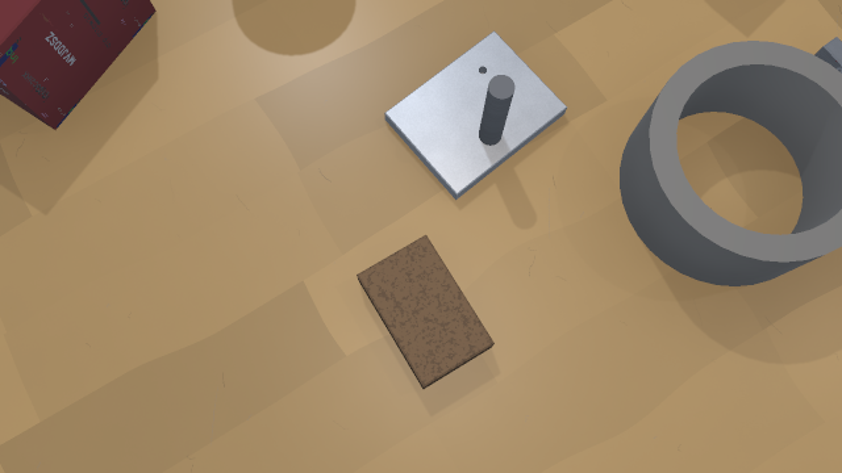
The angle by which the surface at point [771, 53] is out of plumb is 90 degrees.
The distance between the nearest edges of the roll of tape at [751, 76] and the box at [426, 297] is 8.7 centimetres.
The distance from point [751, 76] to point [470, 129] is 12.7 centimetres.
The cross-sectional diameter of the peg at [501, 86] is 1.1 centimetres.
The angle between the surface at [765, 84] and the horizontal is 90 degrees.
